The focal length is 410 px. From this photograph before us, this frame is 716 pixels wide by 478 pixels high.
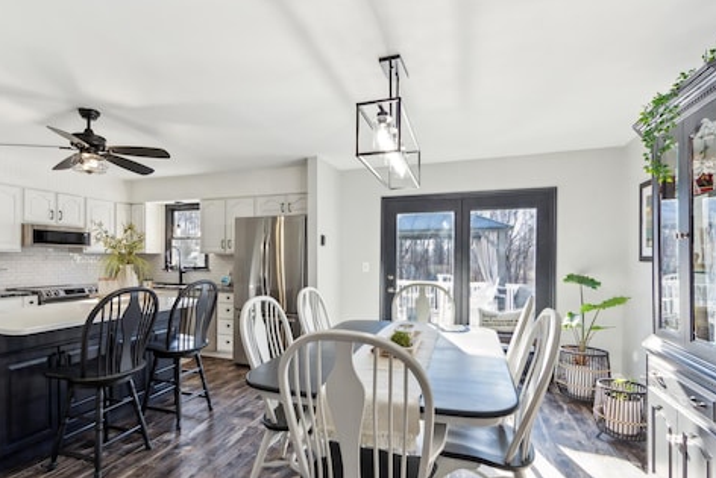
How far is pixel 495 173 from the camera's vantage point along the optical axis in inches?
184

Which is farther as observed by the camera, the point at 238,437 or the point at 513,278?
the point at 513,278

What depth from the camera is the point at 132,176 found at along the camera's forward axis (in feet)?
18.0

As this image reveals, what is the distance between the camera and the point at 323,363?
2007mm

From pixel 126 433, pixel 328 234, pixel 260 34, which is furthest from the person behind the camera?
pixel 328 234

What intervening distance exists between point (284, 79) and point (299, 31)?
0.58 metres

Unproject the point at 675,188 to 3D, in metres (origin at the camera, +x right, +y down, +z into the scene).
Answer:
(1.52, -0.24, 2.14)

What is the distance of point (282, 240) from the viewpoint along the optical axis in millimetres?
4584

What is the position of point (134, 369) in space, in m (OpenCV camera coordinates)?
(-1.39, 0.81, 2.40)

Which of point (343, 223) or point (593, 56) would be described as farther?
point (343, 223)

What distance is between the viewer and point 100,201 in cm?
524

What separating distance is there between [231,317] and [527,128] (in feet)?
12.4

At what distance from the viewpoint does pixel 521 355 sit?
89.8 inches

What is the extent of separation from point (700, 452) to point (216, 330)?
4.55 m

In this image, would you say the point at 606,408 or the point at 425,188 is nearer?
the point at 606,408

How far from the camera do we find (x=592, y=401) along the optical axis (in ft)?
12.3

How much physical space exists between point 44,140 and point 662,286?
195 inches

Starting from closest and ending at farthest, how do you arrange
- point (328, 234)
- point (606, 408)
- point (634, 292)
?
1. point (606, 408)
2. point (634, 292)
3. point (328, 234)

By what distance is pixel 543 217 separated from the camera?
4523mm

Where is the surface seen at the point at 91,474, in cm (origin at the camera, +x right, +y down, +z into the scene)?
(-156, 138, 222)

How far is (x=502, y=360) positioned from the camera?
218 cm

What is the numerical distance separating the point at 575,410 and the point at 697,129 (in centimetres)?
258

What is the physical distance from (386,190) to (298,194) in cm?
108
